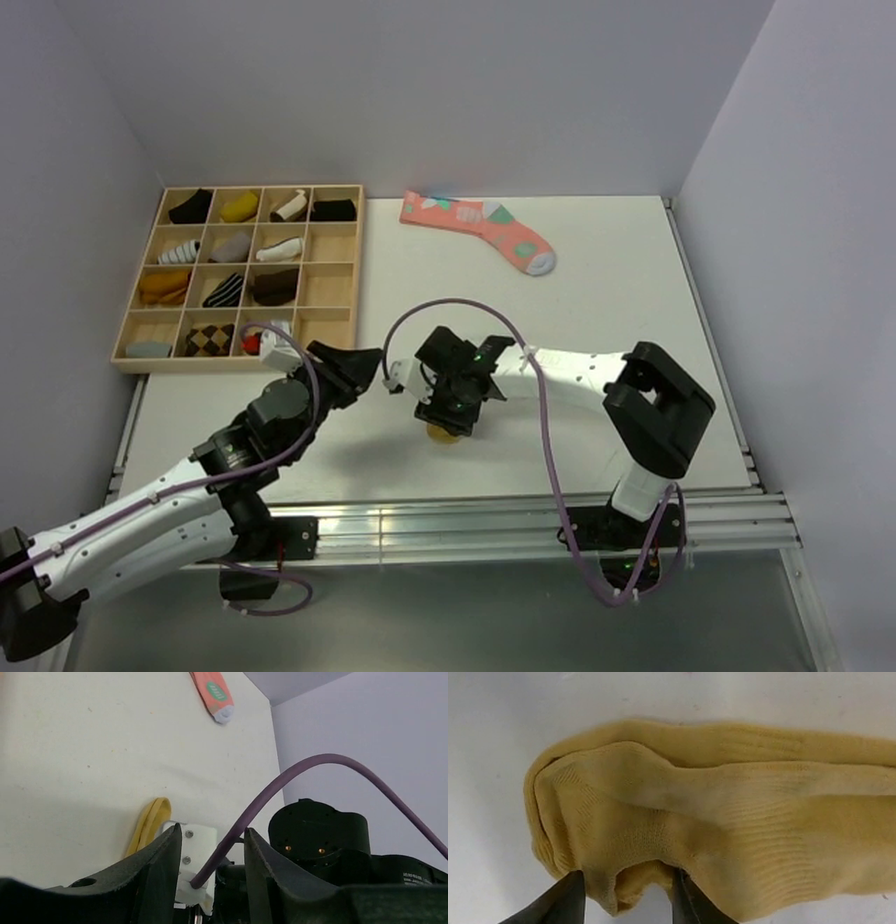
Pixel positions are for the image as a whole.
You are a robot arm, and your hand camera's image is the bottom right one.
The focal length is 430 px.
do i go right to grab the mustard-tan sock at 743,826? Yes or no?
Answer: yes
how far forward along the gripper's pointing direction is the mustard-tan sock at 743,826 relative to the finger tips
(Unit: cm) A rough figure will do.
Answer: Roughly 1 cm.
